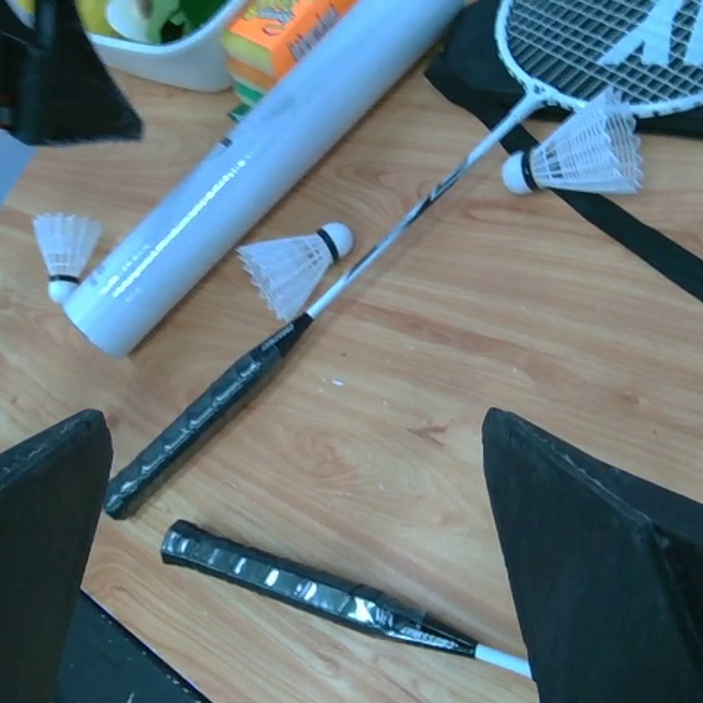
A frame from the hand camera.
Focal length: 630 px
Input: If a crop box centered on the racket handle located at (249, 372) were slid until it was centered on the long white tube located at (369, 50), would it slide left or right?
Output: right
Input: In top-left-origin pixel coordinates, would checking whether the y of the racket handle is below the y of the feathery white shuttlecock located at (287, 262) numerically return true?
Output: no
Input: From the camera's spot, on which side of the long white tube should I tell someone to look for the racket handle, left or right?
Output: left
